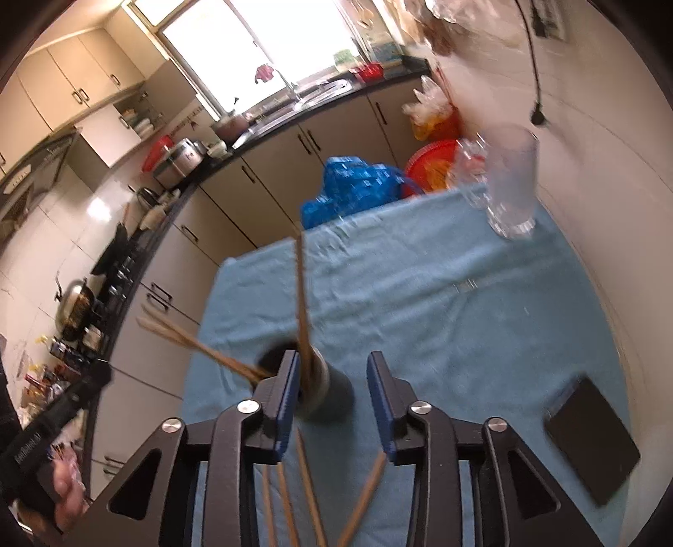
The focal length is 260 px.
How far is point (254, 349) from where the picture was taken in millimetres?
414

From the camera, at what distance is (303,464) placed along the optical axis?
26.6 cm

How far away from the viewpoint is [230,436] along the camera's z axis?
62 mm

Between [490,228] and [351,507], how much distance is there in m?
0.427

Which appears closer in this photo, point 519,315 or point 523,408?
point 523,408

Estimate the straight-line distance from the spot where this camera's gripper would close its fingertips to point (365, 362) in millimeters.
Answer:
201

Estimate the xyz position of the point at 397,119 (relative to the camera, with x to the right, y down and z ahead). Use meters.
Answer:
(0.323, -0.838, 1.035)

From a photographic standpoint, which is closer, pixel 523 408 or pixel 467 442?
pixel 467 442

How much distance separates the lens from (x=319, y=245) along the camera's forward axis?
1.594 ft

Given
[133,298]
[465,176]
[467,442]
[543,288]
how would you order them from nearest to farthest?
[467,442], [543,288], [465,176], [133,298]

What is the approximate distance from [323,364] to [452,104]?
113.1 centimetres

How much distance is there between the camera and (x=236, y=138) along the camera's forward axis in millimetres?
1403

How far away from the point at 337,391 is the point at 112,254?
4.364ft

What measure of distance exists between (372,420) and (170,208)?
4.760 feet

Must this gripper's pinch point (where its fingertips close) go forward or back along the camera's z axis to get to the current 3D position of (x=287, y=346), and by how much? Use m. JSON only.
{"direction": "forward", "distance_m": 0.131}

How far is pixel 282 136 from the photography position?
3.719ft

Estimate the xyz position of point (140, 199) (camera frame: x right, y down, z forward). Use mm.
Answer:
(-1319, -632, 1339)

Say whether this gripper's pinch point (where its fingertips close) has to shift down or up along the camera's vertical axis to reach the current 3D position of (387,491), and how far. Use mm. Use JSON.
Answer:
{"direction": "down", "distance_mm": 182}

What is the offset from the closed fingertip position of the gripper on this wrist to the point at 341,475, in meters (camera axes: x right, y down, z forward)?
(0.010, 0.178, 0.116)

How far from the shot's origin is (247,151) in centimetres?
119.4

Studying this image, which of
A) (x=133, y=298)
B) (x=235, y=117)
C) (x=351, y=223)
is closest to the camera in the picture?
(x=351, y=223)

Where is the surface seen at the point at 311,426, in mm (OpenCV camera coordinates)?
(-26, 173, 298)

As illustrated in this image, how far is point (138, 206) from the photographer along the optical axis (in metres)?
1.362

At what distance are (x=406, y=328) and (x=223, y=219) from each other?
5.037 feet

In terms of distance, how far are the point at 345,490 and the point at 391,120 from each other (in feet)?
4.489

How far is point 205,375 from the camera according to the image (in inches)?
16.91

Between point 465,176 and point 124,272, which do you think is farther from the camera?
point 124,272
